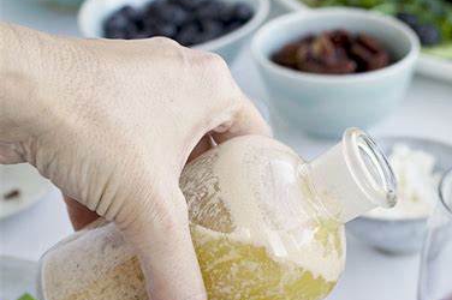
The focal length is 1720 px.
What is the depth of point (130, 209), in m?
0.685
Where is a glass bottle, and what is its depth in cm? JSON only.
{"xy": [236, 256], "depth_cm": 69.3}
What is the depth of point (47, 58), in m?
0.686
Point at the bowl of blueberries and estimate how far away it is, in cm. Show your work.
Position in the image: (178, 10)
Edge pixels: (79, 10), (267, 10)
Size in pixels = 267 - 79 = 188 px
Real size: about 12.1 cm
Distance from the camera = focal length * real size / size in pixels = 1720 * 12.1 / 188 = 110.7 cm
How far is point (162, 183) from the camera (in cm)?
68.8
